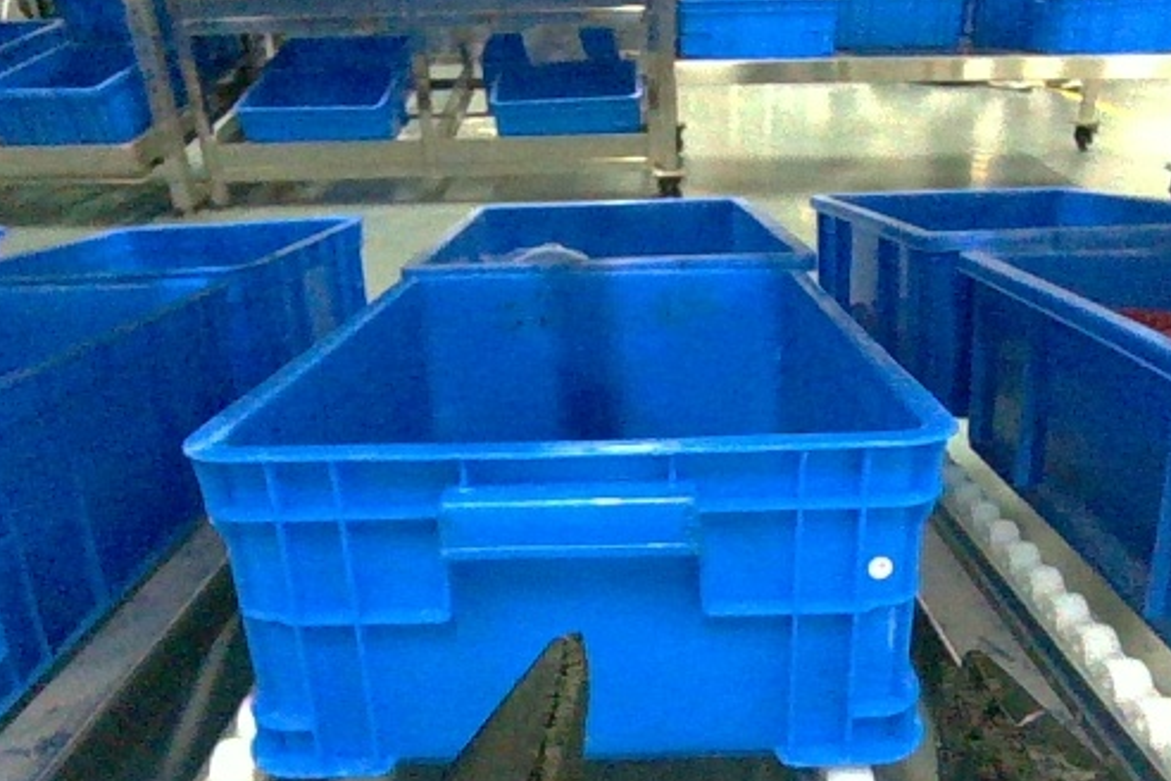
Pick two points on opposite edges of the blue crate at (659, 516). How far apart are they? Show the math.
Physical size ~ 29.6 cm
Edges: (217, 526), (928, 511)
Size in pixels = sqrt((928 - 217)**2 + (526 - 511)**2) = 711 px
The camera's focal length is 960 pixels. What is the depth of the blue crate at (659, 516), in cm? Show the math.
Depth = focal length * physical size / size in pixels = 960 * 29.6 / 711 = 40.0 cm
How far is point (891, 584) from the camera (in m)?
0.411
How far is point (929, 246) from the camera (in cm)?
83.0
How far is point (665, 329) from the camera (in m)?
0.796
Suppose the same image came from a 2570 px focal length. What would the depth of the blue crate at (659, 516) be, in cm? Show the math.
Depth = focal length * physical size / size in pixels = 2570 * 29.6 / 711 = 107.0 cm
